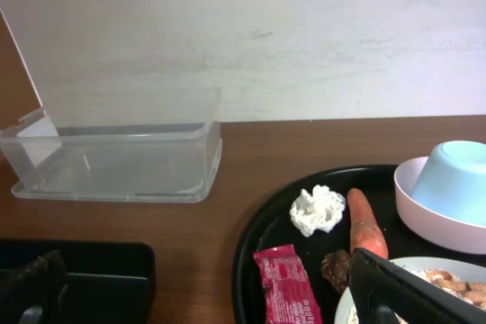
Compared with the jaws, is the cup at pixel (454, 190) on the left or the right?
right
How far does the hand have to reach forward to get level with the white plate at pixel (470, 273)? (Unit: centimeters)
10.8 centimeters
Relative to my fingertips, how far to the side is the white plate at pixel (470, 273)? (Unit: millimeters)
right: 220 millimeters
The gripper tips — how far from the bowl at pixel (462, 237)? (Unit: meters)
0.292 meters
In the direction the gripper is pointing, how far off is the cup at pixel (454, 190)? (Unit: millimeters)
162 millimeters
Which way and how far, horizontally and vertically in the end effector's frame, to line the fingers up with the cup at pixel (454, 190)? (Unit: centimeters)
right: 22.9 centimeters, down: 7.1 centimeters
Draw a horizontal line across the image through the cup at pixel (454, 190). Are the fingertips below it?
yes
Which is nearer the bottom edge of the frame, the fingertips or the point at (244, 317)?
the point at (244, 317)
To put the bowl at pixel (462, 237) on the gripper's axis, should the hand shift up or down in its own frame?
down
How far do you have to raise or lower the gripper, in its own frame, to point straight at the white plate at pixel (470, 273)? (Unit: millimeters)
down: 119 millimeters
